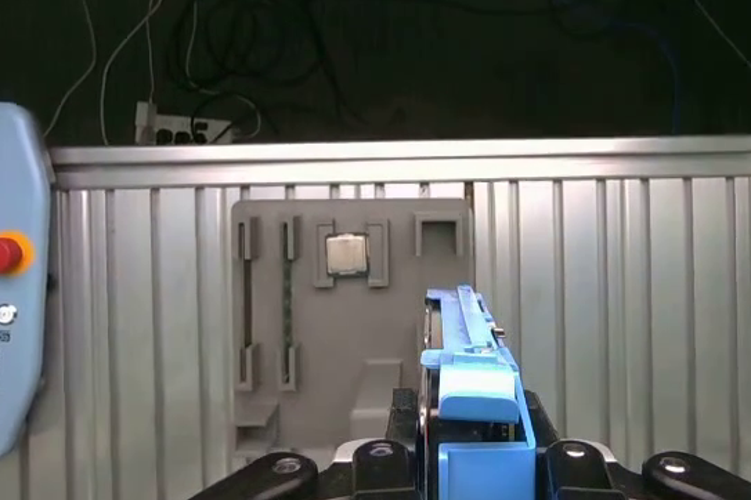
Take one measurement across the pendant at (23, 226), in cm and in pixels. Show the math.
True span ≈ 26.7 cm
Endpoints: (23, 108), (23, 428)
Span in the image = 428 - 108 = 320 px
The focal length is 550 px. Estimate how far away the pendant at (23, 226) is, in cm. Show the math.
Depth = focal length * true span / span in the image = 550 * 26.7 / 320 = 45.9 cm
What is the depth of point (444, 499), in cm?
11.7
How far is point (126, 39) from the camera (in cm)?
129.5
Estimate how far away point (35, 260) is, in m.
0.443
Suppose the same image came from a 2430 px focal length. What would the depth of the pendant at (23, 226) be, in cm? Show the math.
Depth = focal length * true span / span in the image = 2430 * 26.7 / 320 = 202.8 cm
